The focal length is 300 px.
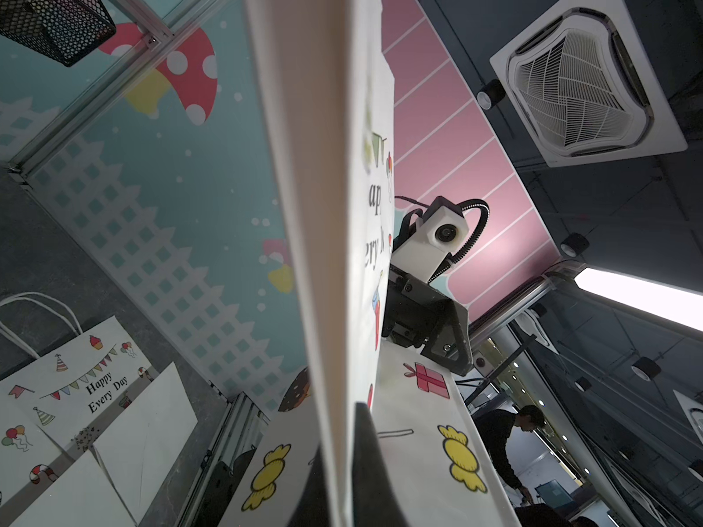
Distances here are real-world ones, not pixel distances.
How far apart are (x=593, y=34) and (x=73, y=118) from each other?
7.376 feet

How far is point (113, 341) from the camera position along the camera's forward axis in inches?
21.68

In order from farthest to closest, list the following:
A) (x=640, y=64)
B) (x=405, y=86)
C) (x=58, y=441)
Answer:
(x=640, y=64), (x=405, y=86), (x=58, y=441)

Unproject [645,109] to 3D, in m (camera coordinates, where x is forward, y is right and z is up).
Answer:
(1.553, 1.528, 0.751)

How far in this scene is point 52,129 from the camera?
0.632 metres

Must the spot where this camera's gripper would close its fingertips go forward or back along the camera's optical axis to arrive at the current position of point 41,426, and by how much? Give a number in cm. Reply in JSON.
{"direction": "forward", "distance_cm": 30.0}

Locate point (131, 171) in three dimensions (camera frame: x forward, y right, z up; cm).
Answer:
(69.0, -53.1, 20.9)

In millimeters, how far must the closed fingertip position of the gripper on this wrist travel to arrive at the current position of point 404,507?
45

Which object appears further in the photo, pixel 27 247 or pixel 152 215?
pixel 152 215

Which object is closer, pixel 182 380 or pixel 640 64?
pixel 182 380

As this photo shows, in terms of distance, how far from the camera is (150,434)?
1.642 ft

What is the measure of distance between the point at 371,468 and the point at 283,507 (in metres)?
0.047

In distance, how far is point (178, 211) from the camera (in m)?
0.718

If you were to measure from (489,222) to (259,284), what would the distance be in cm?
62.3

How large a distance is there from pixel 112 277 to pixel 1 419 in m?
0.416

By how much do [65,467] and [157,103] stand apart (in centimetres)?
67.1

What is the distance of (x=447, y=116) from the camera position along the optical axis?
72.3 cm

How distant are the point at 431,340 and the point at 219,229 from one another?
0.620 m

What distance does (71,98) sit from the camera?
61.3 centimetres

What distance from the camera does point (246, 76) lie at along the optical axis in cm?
67.4

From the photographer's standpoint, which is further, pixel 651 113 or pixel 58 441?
pixel 651 113

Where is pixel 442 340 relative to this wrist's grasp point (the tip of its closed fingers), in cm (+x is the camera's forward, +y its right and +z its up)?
(20.0, 9.3, -2.3)

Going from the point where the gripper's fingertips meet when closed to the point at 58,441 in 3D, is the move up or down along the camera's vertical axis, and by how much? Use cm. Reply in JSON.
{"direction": "down", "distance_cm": 18.4}

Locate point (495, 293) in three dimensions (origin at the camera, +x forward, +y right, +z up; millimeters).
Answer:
(830, 397, -77)

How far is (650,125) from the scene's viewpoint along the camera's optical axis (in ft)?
5.184

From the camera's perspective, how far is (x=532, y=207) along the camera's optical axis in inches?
30.98

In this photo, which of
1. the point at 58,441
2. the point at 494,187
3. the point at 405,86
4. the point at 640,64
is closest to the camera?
the point at 58,441
